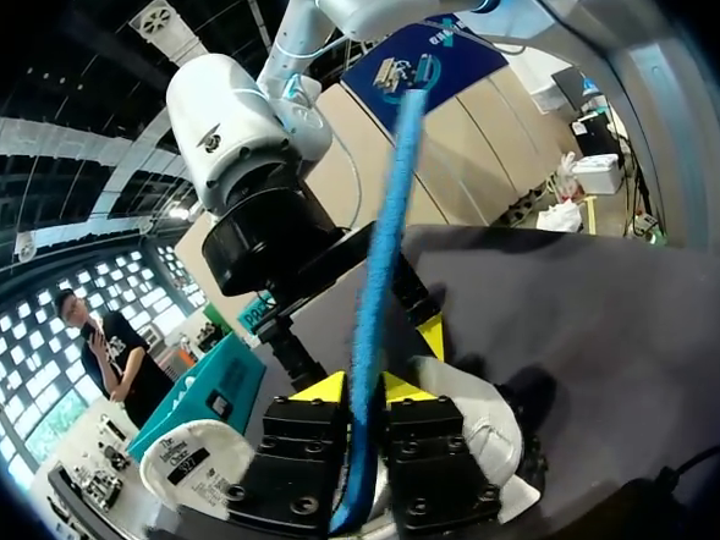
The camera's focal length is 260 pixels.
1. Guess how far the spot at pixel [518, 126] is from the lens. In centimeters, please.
approx. 189 cm
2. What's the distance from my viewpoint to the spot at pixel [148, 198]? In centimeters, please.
approx. 499 cm
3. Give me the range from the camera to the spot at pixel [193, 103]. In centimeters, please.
approx. 16 cm
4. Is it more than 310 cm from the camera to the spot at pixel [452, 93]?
no
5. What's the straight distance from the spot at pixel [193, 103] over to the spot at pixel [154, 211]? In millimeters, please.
approx. 7848 mm
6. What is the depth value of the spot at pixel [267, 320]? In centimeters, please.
approx. 19 cm
